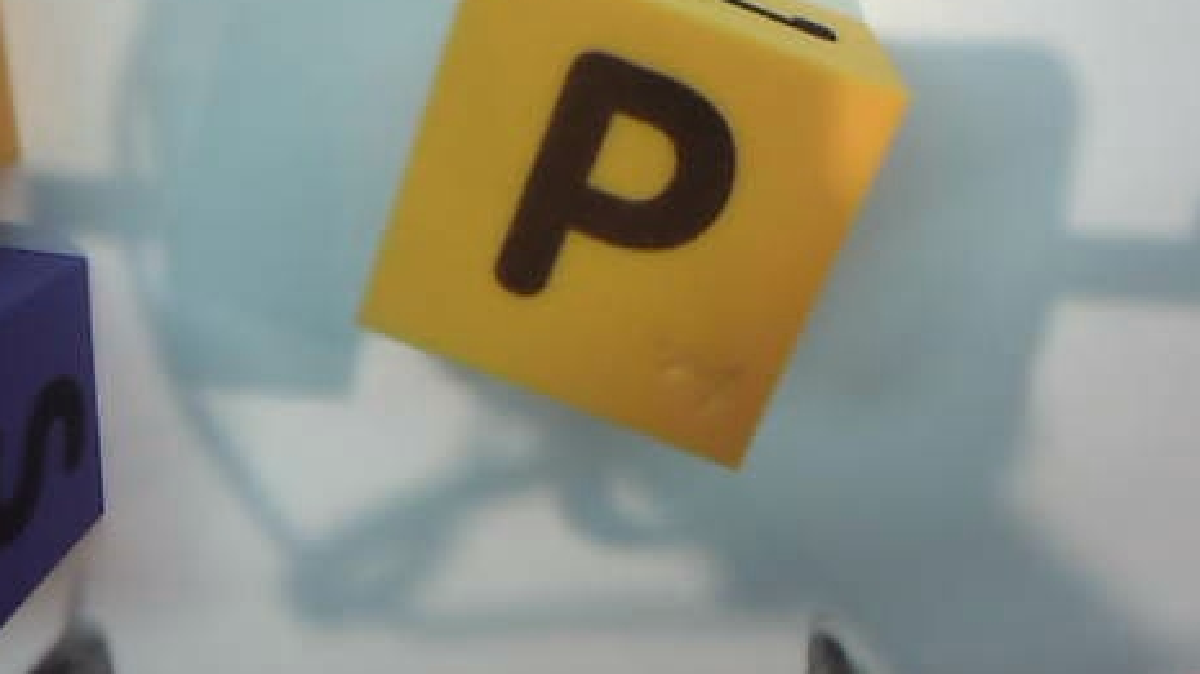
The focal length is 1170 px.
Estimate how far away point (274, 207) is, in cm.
19.7
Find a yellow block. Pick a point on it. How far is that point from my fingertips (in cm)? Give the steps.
Where the fingertips would meet: pixel (454, 662), depth ≈ 9.6 cm
Yellow block: pixel (656, 138), depth ≈ 13.3 cm
Ahead = object depth − fingertip depth = 13.3 − 9.6 = 3.7 cm
Right of the fingertips ≈ 1.9 cm
Down from the fingertips ≈ -4.5 cm
Distance = √(ahead² + right² + down²) = √(3.7² + 1.9² + (-4.5)²) = 6.1 cm
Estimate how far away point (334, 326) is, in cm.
20.2
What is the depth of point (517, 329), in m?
0.142
